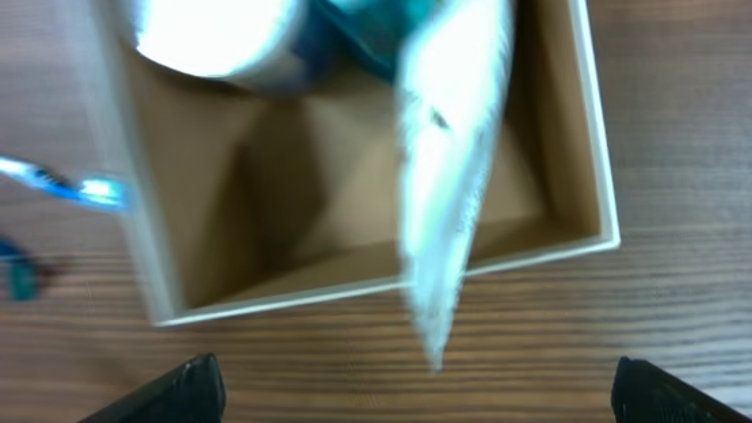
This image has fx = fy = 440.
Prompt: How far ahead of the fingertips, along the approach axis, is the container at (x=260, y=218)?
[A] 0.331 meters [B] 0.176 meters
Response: [B]

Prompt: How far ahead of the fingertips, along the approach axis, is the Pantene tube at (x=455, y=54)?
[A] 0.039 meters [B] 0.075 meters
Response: [B]

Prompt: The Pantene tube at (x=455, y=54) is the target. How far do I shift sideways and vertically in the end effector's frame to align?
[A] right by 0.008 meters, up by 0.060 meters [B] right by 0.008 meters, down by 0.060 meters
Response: [A]

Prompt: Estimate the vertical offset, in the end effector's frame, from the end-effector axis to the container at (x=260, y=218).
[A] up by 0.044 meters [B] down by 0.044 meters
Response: [B]

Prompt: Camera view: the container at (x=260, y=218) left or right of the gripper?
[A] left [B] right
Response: [A]

